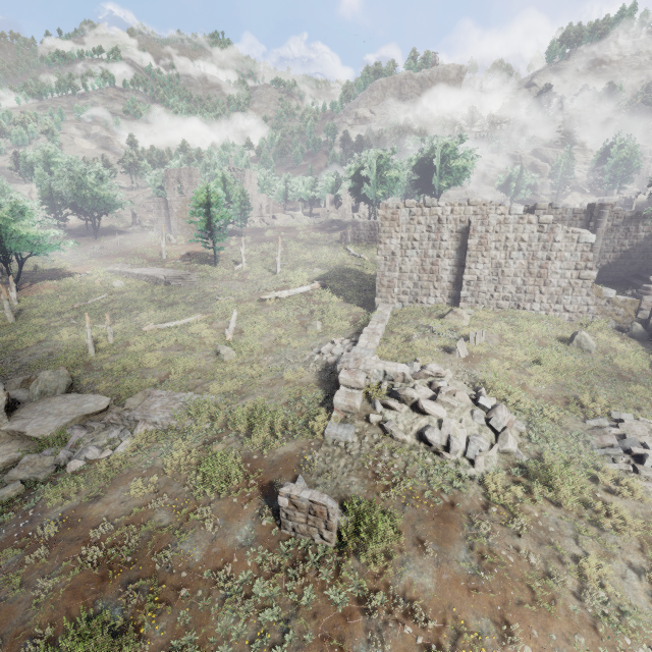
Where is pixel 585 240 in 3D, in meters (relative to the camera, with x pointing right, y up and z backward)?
(13.53, 4.44, -17.02)

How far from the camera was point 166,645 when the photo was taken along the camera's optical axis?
5.87 m

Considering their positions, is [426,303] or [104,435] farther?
[426,303]

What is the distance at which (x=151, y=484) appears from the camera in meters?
8.65

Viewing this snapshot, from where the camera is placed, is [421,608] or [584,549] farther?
[584,549]

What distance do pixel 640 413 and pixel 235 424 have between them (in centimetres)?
1382

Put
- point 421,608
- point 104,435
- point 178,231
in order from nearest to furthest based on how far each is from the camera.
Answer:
1. point 421,608
2. point 104,435
3. point 178,231

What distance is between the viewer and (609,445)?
1011 centimetres

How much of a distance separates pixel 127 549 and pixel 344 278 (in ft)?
76.2

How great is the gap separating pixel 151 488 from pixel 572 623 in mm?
9660

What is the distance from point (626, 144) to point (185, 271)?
84.0 m

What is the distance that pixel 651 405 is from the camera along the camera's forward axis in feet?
39.3

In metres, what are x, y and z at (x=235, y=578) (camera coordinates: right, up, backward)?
(-1.88, -5.26, -6.80)

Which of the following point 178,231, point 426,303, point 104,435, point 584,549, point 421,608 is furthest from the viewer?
point 178,231

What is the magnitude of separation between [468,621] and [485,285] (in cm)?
1615

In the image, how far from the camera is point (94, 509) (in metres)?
8.16

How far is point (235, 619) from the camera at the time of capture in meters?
6.16

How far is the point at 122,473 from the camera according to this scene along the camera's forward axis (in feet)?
30.9

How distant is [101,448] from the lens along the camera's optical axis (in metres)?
10.6

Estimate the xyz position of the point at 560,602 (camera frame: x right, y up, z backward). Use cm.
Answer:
(467, -550, -649)

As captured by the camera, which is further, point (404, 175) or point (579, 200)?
point (579, 200)

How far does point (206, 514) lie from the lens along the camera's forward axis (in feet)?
25.5

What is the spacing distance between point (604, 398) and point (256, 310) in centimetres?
1864
